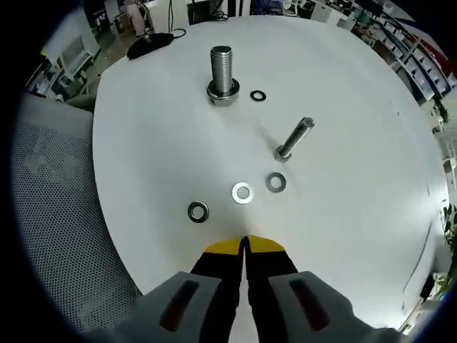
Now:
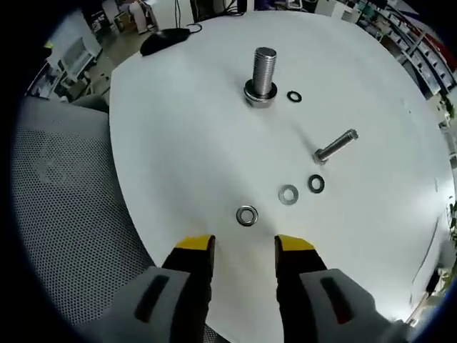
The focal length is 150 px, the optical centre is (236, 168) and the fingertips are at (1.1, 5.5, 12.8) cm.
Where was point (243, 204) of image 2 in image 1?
[195, 199]
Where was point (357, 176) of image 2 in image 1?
[326, 175]
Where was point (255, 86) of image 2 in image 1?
[215, 84]
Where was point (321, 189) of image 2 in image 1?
[282, 188]
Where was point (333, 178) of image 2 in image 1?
[296, 175]
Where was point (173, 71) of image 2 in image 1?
[152, 75]
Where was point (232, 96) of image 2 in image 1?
[198, 96]
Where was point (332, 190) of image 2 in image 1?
[295, 188]
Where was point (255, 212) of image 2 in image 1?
[206, 208]
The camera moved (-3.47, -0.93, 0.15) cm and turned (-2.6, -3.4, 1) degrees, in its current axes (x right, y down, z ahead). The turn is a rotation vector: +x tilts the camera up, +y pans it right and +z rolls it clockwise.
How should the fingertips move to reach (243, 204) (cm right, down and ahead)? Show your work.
Same point in image 1: (195, 199)
Lens distortion: small
Without the rotation = (195, 199) rotated by (2.6, 3.4, -1) degrees = (205, 192)
Disparity in x = 205 − 243 = -38 px
Pixels from centre = 205 − 236 = -31 px
Depth = (focal length × move right − pixels from centre × move ahead) / disparity = (150 × (-3.47) − (-31) × 0.15) / (-38) = (-520.5 − (-4.65)) / (-38) = -515.85 / (-38) = 13.6 cm
Right of the camera = (x − centre x) × depth / focal length = (243 − 236) × 13.6 / 150 = 0.6 cm
Down from the camera = (y − centre y) × depth / focal length = (204 − 168) × 13.6 / 150 = 3.3 cm
Offset = (right, down, depth) − fingertips = (0.6, 3.3, 13.6) − (1.1, 5.5, 12.8) = (-0.5, -2.2, 0.8) cm
Would the fingertips close on that exact spot? no
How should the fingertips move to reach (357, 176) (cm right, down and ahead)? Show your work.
Same point in image 1: (326, 175)
Lens distortion: too large to triangulate
Estimated depth ≈ 13.8 cm
Right of the camera ≈ 14.6 cm
Down from the camera ≈ 1.0 cm
Offset = (right, down, depth) − fingertips = (14.6, 1.0, 13.8) − (1.1, 5.5, 12.8) = (13.5, -4.5, 1.0) cm
Would the fingertips close on that exact spot? no
